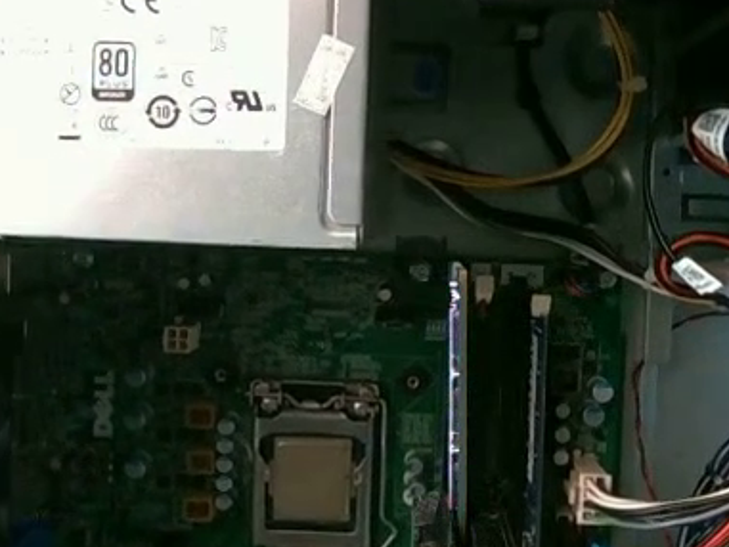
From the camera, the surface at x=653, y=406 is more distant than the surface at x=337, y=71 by 6.1 inches.
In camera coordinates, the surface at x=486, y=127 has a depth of 11.8 inches.
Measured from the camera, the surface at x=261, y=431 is 11.7 inches away.
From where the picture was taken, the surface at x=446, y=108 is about 11.8 inches away.
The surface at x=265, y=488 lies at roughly 11.8 inches from the camera.
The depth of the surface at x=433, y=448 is 11.8 inches.
